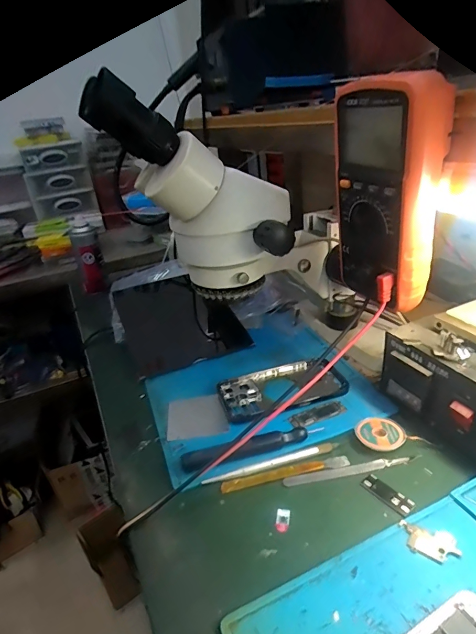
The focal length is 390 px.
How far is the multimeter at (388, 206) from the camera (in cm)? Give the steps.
Edge pixels: (394, 73), (394, 312)
Real size parallel to the image plane: about 19.7 cm
Size in the image = 312 - 73 = 239 px
Depth = focal length * real size / size in the image = 390 * 19.7 / 239 = 32.1 cm
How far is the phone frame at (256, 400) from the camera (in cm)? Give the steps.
Edge pixels: (221, 405), (339, 373)
Real size parallel to the image plane: about 14.5 cm
Size in the image = sqrt((339 - 221)^2 + (405 - 373)^2) = 122 px
Depth = focal length * real size / size in the image = 390 * 14.5 / 122 = 46.4 cm
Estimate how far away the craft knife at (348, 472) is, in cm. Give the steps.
Edge pixels: (283, 484), (415, 458)
Real size parallel to the image plane: about 12.3 cm
Size in the image = sqrt((415 - 283)^2 + (484 - 458)^2) = 135 px
Depth = focal length * real size / size in the image = 390 * 12.3 / 135 = 35.5 cm
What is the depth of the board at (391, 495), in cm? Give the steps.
Edge pixels: (364, 478), (411, 512)
Real size parallel to the image plane: about 5.0 cm
Size in the image = sqrt((411 - 364)^2 + (512 - 478)^2) = 58 px
Depth = focal length * real size / size in the image = 390 * 5.0 / 58 = 33.6 cm
